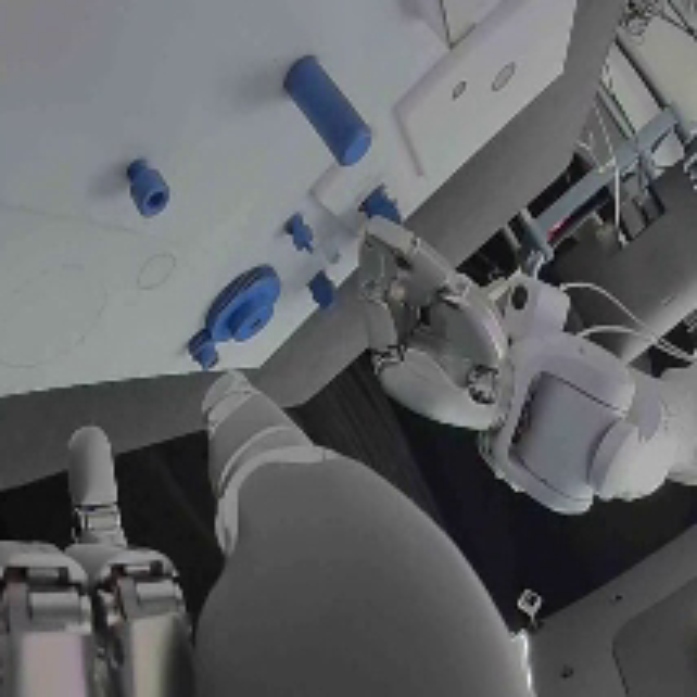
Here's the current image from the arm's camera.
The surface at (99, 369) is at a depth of twenty-five centimetres.
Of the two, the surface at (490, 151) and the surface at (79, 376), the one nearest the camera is the surface at (79, 376).
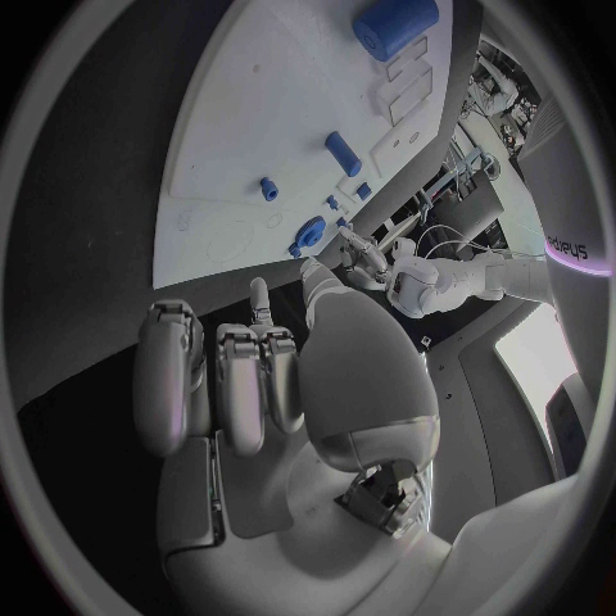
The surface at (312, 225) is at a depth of twenty-seven centimetres.
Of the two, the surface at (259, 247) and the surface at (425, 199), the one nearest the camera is the surface at (259, 247).
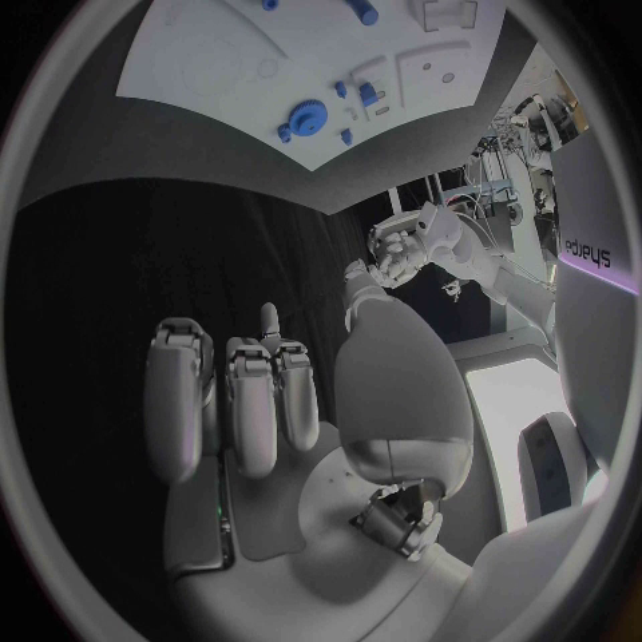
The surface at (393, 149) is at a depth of thirty-five centimetres.
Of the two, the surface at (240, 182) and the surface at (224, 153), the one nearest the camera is the surface at (224, 153).
